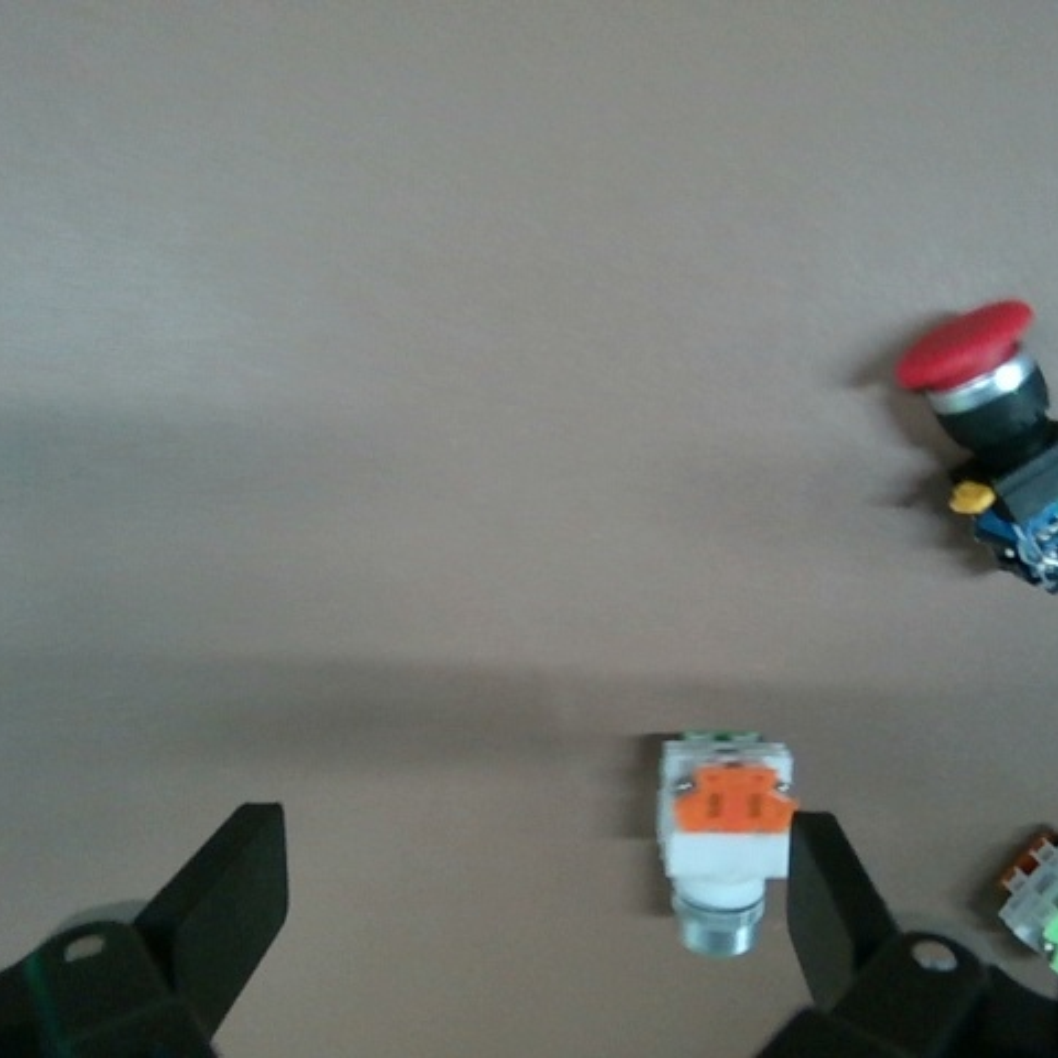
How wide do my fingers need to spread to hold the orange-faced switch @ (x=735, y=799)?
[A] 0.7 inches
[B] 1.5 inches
[A]
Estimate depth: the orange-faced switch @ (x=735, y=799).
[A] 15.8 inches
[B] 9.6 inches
[B]
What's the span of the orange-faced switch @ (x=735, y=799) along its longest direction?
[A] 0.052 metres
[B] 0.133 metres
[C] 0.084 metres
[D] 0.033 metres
[D]
